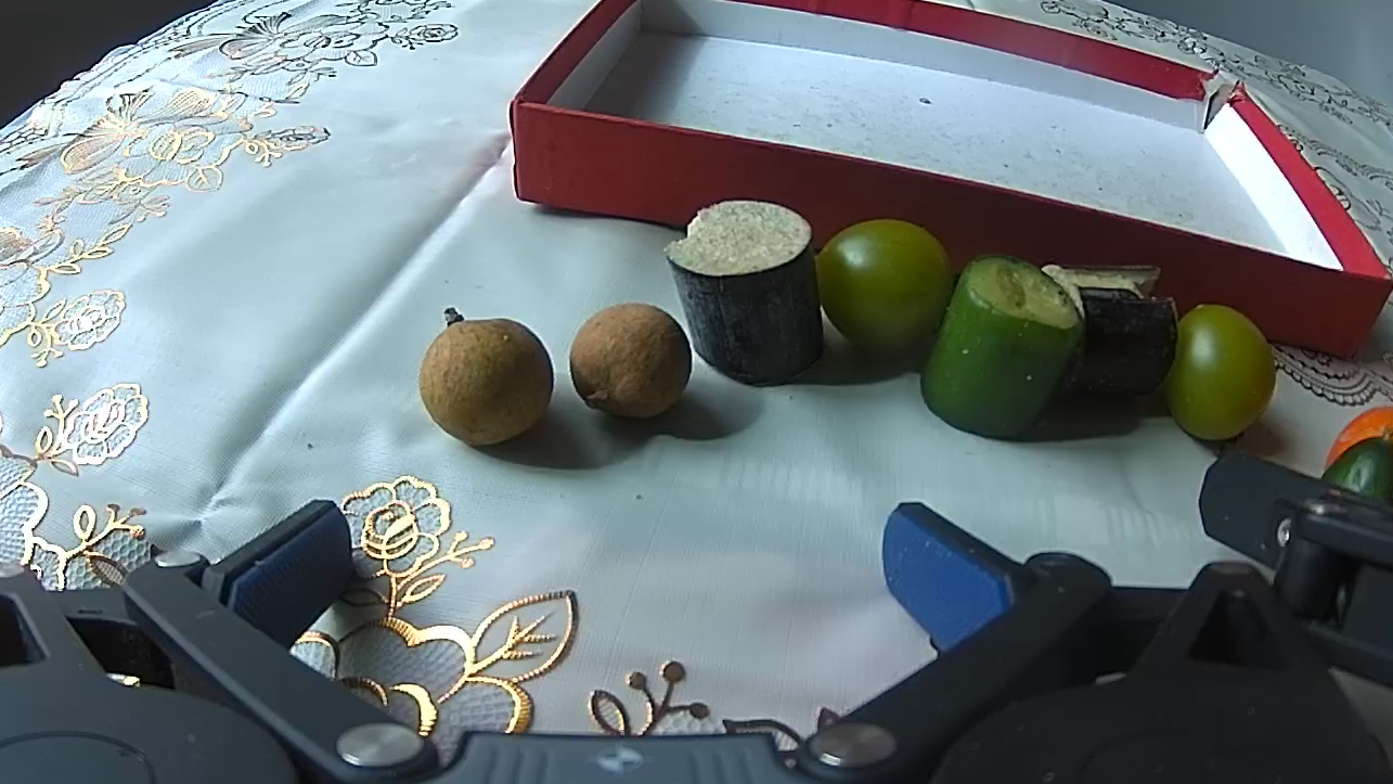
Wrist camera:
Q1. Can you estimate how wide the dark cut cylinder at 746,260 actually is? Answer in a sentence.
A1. That'd be about 32 mm.

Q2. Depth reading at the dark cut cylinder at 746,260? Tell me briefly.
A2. About 181 mm from the camera.

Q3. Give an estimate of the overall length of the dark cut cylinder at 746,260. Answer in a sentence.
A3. I'd put the dark cut cylinder at 746,260 at 46 mm.

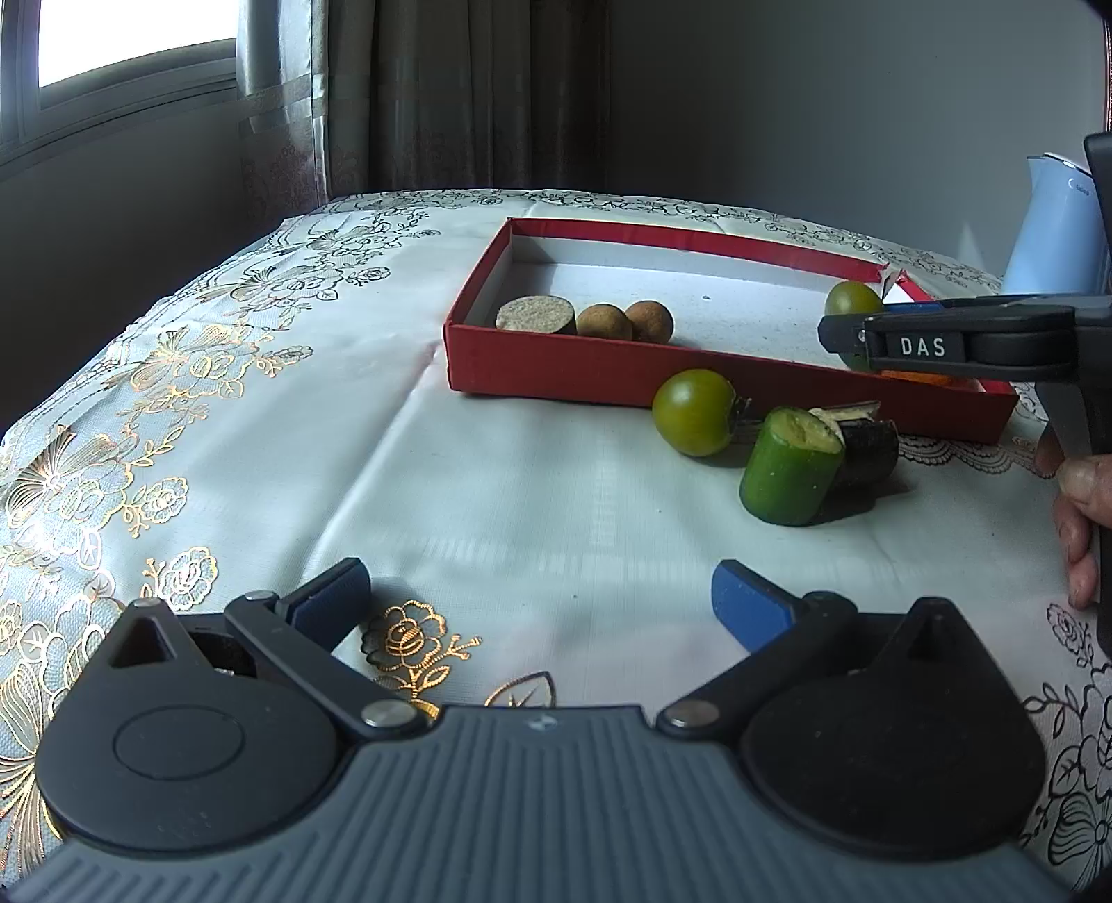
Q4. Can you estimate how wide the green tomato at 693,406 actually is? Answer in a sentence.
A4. That'd be about 31 mm.

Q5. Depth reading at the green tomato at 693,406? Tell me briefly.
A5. About 188 mm from the camera.

